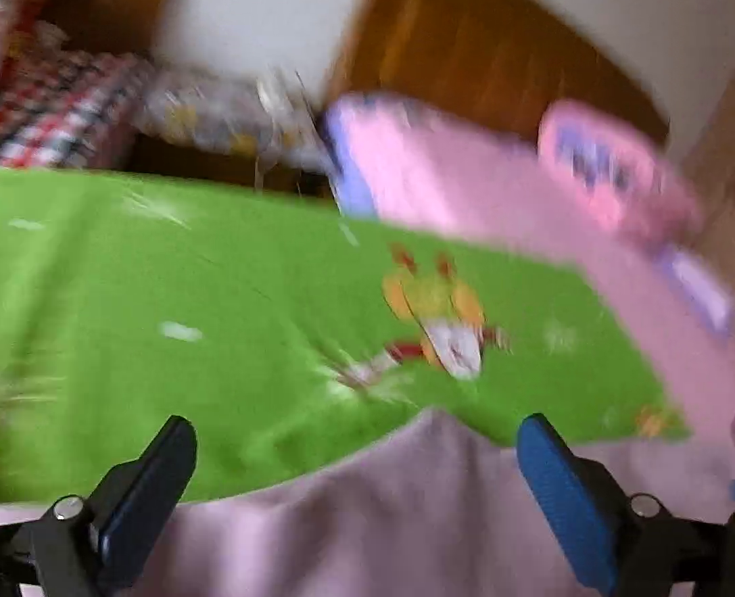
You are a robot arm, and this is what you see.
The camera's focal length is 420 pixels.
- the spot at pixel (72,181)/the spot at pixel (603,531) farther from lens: spot at pixel (72,181)
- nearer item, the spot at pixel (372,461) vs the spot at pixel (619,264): spot at pixel (372,461)
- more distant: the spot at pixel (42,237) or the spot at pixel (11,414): spot at pixel (42,237)
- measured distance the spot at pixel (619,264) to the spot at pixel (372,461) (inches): 41
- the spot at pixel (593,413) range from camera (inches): 13
